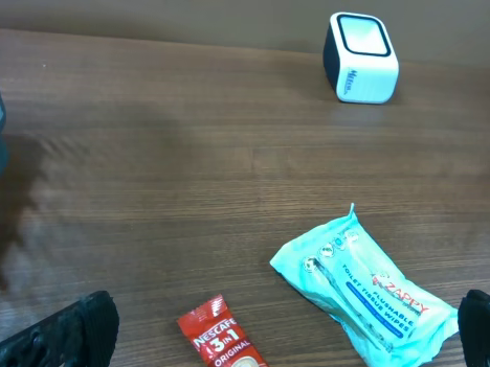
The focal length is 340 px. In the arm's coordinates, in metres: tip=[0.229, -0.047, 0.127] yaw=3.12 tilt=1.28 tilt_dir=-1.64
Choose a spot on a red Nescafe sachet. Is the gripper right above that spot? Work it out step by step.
Red Nescafe sachet: at (218, 342)
Spot straight below the gripper: below the image
Gap right in the image ≈ -0.025 m
Gap up in the image ≈ 0.042 m
Image right, in the arm's axes = (cos(yaw), sin(yaw)) = (cos(3.12), sin(3.12)) = (-1.000, 0.022)
Image up, in the arm's axes = (-sin(yaw), cos(yaw)) = (-0.022, -1.000)
Move = gap right × image right + gap up × image up = -0.025 × (-1.000, 0.022) + 0.042 × (-0.022, -1.000) = (0.024, -0.043) m
Target = tip + move = (0.229, -0.047) + (0.024, -0.043) = (0.253, -0.090) m
Distance to move = √(0.024² + (-0.043)²) = 0.049 m
Lined up (within 0.02 m)? 0.049 ≥ 0.02, so no
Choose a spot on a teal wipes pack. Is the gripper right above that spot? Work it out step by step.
Teal wipes pack: at (363, 295)
Spot straight below the gripper: below the image
Gap right in the image ≈ 0.071 m
Gap up in the image ≈ 0.077 m
Image right, in the arm's axes = (cos(yaw), sin(yaw)) = (cos(3.12), sin(3.12)) = (-1.000, 0.022)
Image up, in the arm's axes = (-sin(yaw), cos(yaw)) = (-0.022, -1.000)
Move = gap right × image right + gap up × image up = 0.071 × (-1.000, 0.022) + 0.077 × (-0.022, -1.000) = (-0.073, -0.075) m
Target = tip + move = (0.229, -0.047) + (-0.073, -0.075) = (0.156, -0.122) m
Distance to move = √((-0.073)² + (-0.075)²) = 0.105 m
Lined up (within 0.02 m)? 0.105 ≥ 0.02, so no
